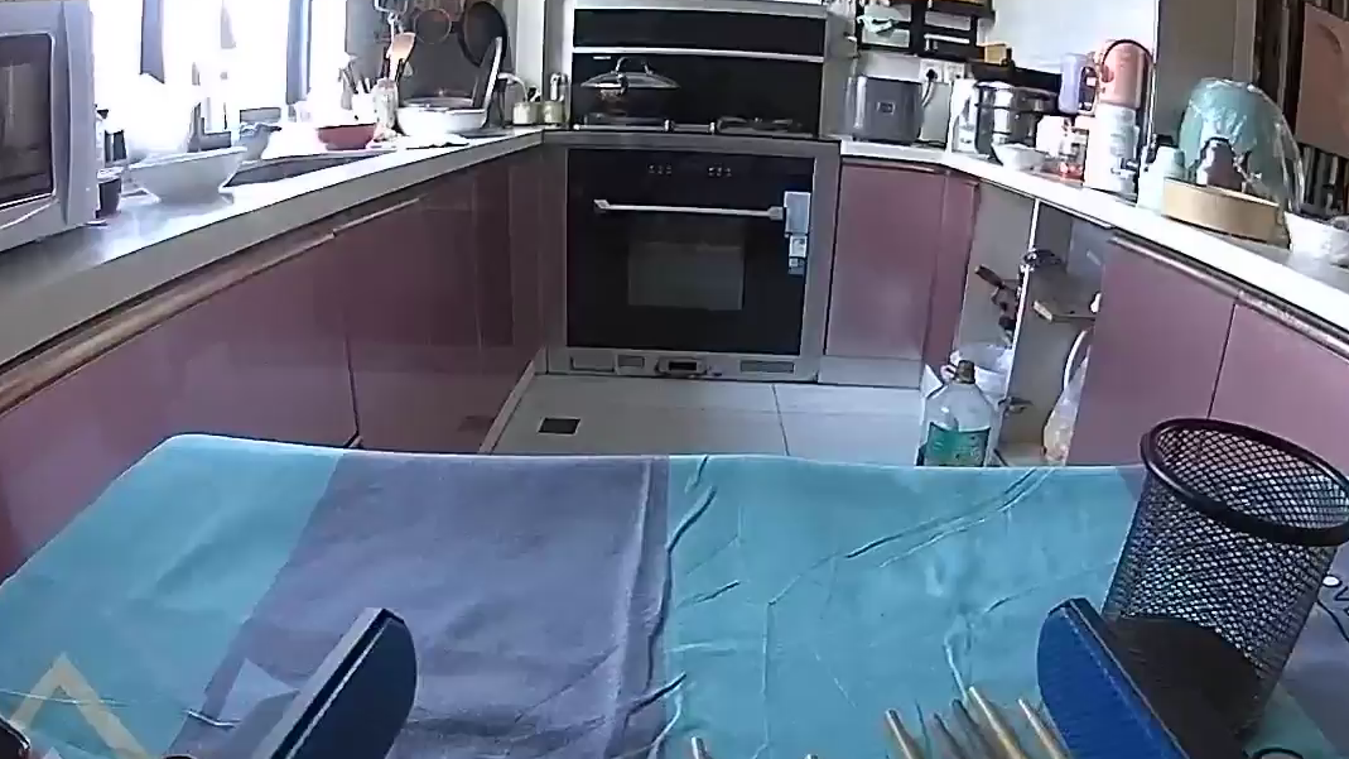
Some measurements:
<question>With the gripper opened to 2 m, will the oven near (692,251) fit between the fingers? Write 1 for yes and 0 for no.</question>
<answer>1</answer>
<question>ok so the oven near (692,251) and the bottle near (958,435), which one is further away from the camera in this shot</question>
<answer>The oven.</answer>
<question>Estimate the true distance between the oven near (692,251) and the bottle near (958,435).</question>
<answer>Roughly 102.6 cm.</answer>
